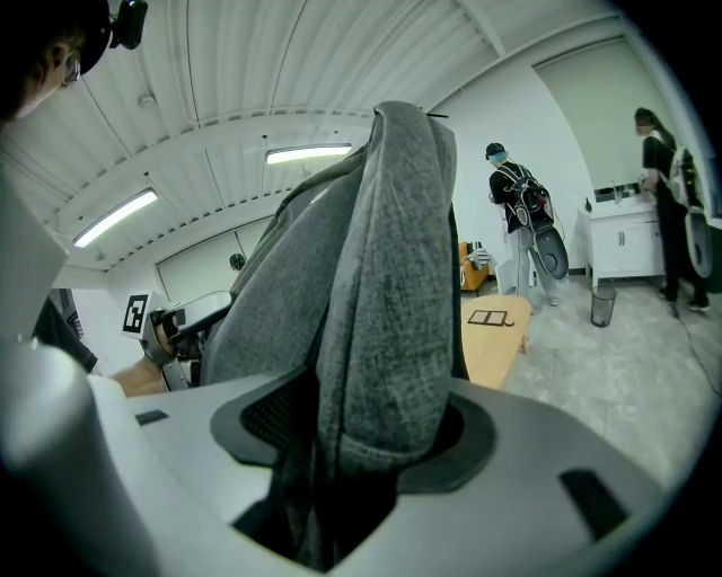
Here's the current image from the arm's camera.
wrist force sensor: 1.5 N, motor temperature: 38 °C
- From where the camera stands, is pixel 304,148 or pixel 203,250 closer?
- Weighing pixel 304,148 against pixel 203,250 for camera distance, the nearer is pixel 304,148.
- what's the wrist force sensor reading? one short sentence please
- the wrist force sensor reads 1.5 N.
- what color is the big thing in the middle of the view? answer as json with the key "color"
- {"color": "gray"}
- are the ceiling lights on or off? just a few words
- they're switched on
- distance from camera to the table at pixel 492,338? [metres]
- Along the camera's viewing axis, the table at pixel 492,338 is 0.7 m out.
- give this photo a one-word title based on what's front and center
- fabric
